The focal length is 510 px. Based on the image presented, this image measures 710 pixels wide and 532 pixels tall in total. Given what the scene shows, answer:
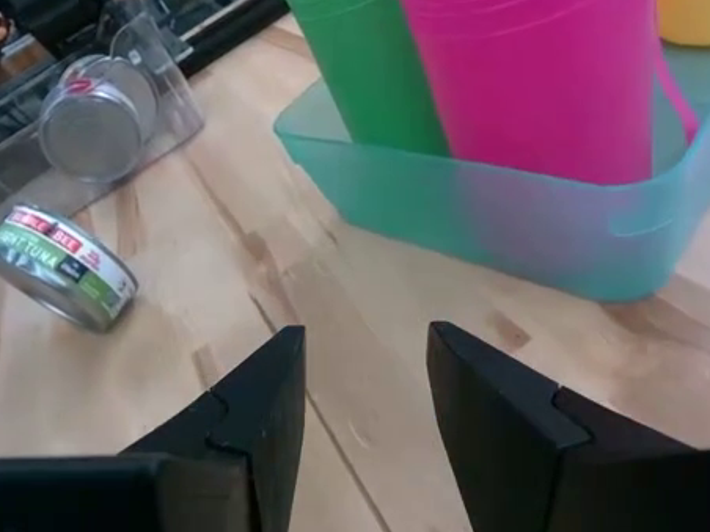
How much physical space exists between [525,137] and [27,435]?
295 mm

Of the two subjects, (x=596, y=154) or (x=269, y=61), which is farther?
(x=269, y=61)

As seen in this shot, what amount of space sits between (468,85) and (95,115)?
0.360 m

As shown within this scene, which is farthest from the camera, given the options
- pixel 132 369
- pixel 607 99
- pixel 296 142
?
pixel 132 369

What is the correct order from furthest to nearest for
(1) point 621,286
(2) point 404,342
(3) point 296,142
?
1. (3) point 296,142
2. (2) point 404,342
3. (1) point 621,286

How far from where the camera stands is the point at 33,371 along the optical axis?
0.314 m

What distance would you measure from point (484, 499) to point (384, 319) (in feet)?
0.522

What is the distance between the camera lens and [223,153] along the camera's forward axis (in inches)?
16.55

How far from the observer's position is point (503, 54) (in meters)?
0.156

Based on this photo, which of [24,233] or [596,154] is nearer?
[596,154]

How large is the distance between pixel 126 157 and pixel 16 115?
0.105 metres

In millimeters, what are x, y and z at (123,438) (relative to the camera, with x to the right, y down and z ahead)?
(-116, 86, 247)

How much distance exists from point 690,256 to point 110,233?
1.255 ft

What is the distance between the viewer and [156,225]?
383mm

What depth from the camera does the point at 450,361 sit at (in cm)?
9.1

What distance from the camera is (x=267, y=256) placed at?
30.4 centimetres

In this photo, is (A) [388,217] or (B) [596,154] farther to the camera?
(A) [388,217]

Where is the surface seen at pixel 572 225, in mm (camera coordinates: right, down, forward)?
(73, -14, 176)

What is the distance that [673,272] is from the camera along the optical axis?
200 millimetres

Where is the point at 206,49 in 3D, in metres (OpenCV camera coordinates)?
(-0.172, -0.250, 0.578)

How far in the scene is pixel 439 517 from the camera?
0.172 meters

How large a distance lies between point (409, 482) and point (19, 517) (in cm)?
16.7

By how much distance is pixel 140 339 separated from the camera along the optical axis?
0.966 ft
